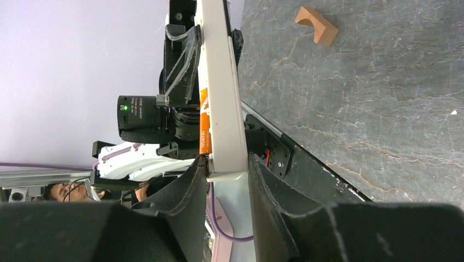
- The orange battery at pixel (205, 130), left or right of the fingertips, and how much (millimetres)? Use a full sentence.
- To be in line with the orange battery at pixel (205, 130), the fingertips should slide 15 millimetres to the left.
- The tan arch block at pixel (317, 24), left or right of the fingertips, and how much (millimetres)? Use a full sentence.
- To be in line with the tan arch block at pixel (317, 24), the fingertips should slide 125 millimetres to the right.
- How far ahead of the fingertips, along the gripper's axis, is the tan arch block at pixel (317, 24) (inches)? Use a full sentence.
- Moving straight along its axis, the tool tip reaches the level of the tan arch block at pixel (317, 24) after 9.8 inches.
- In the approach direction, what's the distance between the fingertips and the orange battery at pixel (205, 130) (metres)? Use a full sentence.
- Moving straight along its axis, the tool tip reaches the level of the orange battery at pixel (205, 130) after 0.014 metres.
